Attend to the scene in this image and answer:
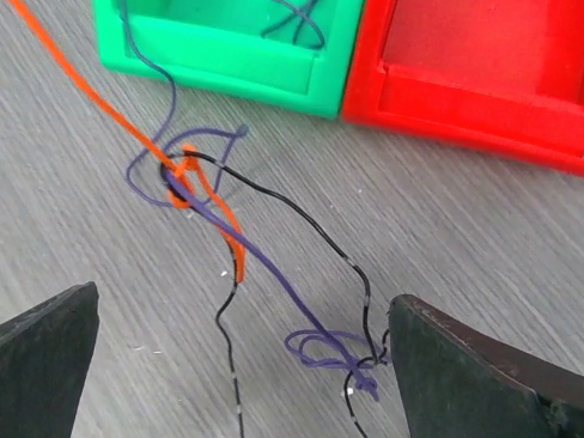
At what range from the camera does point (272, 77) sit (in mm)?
238

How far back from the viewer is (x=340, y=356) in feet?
0.795

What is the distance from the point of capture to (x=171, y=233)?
0.851 feet

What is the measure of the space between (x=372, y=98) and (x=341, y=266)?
0.259 feet

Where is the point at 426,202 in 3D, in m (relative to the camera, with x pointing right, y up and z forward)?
(0.065, 0.008, 0.259)

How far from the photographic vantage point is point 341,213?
259 millimetres

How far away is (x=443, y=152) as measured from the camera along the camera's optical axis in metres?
0.266

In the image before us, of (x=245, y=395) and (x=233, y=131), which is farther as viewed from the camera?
(x=233, y=131)

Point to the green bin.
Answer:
(219, 25)

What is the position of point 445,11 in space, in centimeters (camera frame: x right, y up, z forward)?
(8.0, 10.9, 28.4)

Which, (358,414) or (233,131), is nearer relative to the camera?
(358,414)

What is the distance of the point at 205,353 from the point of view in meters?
0.244

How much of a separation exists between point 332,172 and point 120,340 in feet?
0.441

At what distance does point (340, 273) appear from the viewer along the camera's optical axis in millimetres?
252

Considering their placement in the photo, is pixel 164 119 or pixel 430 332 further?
pixel 164 119

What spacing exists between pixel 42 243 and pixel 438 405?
0.222 metres

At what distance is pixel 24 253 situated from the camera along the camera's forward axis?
0.259m

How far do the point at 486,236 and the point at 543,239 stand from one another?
0.086 feet
